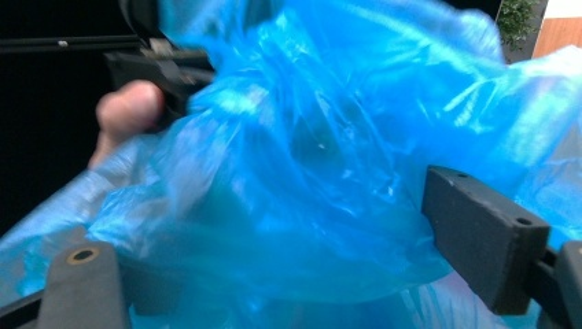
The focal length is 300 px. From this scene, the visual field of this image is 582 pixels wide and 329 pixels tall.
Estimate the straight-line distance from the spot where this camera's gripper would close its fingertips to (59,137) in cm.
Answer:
121.1

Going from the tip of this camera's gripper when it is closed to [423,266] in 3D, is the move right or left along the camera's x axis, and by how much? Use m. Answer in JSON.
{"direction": "right", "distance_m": 0.031}

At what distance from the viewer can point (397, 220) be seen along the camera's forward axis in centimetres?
8.8

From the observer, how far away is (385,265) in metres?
0.089

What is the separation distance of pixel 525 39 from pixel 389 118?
16.232ft

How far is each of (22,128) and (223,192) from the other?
3.978ft

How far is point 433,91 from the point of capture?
0.089 meters

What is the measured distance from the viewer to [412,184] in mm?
90

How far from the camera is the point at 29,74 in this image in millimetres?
912

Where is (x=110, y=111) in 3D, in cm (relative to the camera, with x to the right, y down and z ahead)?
(-8.4, -2.4, 13.8)

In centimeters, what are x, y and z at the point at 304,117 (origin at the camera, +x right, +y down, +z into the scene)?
(0.4, -1.3, 8.5)

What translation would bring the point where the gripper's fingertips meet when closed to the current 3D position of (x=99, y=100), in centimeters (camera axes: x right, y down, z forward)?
(-68.5, -23.1, 93.7)

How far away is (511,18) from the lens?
12.595 ft

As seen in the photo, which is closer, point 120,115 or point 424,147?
point 424,147

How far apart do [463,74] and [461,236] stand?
4.8 cm

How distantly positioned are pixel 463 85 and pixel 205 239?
0.087m

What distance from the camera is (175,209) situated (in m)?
0.077

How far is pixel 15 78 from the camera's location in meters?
0.897

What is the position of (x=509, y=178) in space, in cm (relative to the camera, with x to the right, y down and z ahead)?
(6.5, 0.4, 8.8)

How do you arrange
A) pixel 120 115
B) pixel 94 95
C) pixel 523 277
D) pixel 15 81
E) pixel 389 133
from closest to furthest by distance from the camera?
pixel 523 277 < pixel 389 133 < pixel 120 115 < pixel 15 81 < pixel 94 95

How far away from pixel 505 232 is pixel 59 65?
4.032 ft

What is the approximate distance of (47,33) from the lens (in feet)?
2.972

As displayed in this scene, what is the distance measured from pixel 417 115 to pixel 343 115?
0.074ft

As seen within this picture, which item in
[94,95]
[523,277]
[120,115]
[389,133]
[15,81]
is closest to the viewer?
[523,277]

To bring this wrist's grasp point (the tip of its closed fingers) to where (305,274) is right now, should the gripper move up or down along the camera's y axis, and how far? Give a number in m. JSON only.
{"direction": "down", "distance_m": 0.026}

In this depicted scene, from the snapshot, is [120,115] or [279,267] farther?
[120,115]

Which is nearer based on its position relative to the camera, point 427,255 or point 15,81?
point 427,255
